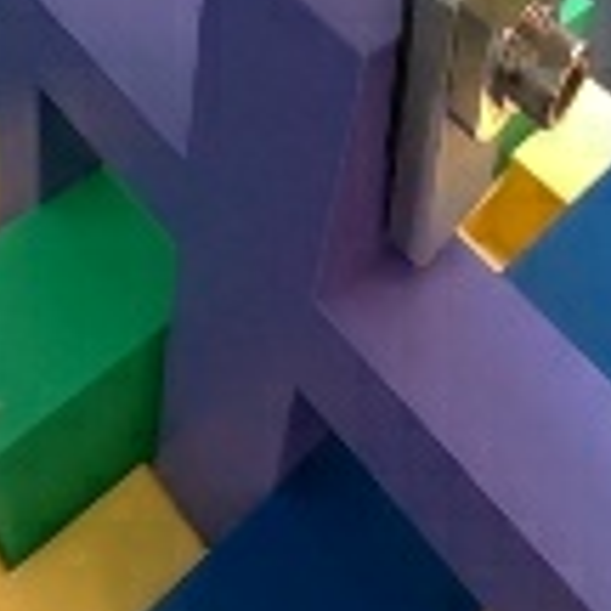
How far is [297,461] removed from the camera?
164mm

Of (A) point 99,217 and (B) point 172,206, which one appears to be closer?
(B) point 172,206

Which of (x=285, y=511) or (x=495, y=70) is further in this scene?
(x=285, y=511)

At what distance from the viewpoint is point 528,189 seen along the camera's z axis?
265 millimetres

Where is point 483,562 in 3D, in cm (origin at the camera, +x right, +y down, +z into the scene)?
(2.6, 2.8, 12.9)

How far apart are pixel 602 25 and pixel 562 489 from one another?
0.331 meters

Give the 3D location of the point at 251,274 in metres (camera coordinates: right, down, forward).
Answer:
(-0.009, -0.004, 0.145)

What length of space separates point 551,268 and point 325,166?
9.3 cm

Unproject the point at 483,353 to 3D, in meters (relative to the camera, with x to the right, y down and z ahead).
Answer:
(0.027, 0.006, 0.137)

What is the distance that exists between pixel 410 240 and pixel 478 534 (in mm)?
34

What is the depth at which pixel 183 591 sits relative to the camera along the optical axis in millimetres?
148

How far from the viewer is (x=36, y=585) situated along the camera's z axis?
175 mm

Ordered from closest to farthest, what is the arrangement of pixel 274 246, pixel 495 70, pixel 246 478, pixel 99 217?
pixel 495 70, pixel 274 246, pixel 246 478, pixel 99 217

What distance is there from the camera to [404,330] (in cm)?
13.7

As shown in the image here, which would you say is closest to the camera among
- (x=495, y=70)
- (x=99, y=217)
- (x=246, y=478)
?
(x=495, y=70)

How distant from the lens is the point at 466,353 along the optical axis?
0.448ft

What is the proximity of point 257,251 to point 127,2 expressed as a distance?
0.178ft

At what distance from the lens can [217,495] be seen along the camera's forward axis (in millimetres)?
178

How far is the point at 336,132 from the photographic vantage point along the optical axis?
0.121 metres

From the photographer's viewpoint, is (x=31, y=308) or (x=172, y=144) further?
(x=31, y=308)

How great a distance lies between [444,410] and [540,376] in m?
0.017

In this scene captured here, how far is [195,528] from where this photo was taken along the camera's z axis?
18.8cm

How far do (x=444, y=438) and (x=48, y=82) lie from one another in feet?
0.324
